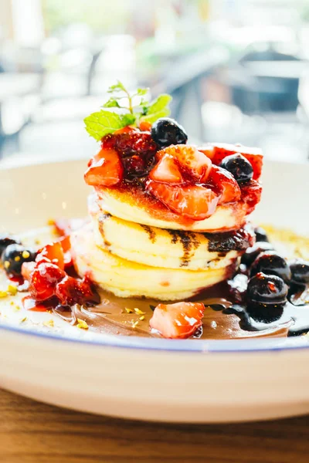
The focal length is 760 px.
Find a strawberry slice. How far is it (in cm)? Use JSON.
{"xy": [185, 199], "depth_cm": 28.8}
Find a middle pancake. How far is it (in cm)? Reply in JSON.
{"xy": [168, 243], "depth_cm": 30.4}
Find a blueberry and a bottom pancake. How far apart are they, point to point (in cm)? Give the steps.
Blueberry: pixel (266, 289), depth ≈ 29.7 cm
Bottom pancake: pixel (139, 274), depth ≈ 31.0 cm
Difference in the image plane ≈ 5.0 cm
Depth difference = 31.0 - 29.7 = 1.3 cm
Distance = √(difference in the image plane² + depth difference²) = √(5.0² + 1.3²) = 5.2 cm
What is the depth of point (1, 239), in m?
0.351
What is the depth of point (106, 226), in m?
0.313
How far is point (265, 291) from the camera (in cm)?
29.7
